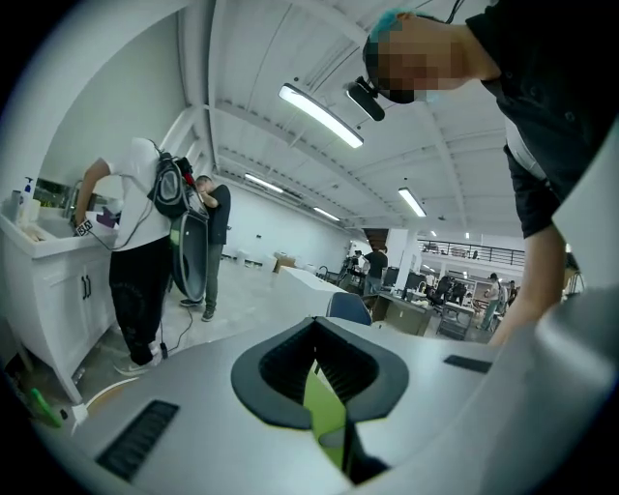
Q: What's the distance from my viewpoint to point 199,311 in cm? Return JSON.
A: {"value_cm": 137}
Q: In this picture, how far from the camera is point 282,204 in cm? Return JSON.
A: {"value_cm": 485}
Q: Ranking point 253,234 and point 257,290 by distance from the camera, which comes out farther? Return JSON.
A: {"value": "point 253,234"}
